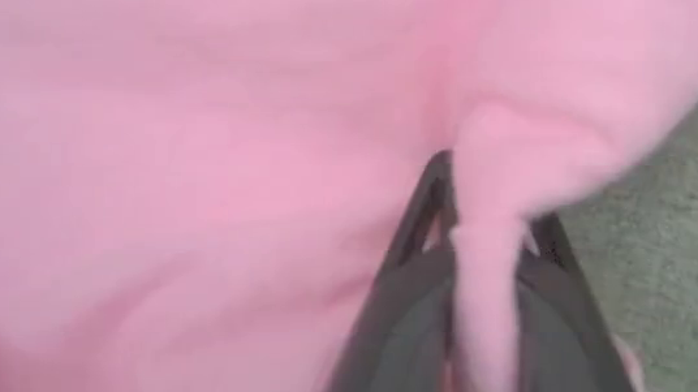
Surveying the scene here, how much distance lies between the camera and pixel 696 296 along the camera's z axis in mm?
99

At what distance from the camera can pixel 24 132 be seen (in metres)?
0.146

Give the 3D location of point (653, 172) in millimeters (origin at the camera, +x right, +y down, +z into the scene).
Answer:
(51, -3, 103)

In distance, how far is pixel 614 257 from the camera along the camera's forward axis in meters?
0.106

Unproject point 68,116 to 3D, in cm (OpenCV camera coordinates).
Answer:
(-5.7, -1.7, 14.3)

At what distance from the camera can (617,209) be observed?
106mm

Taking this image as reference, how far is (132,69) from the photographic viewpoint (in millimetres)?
138

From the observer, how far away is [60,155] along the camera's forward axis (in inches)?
5.58

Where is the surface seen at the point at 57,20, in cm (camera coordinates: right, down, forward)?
(-6.2, -3.8, 14.6)

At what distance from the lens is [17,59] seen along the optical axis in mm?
149

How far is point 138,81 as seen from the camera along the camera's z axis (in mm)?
137

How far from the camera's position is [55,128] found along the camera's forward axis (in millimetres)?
143
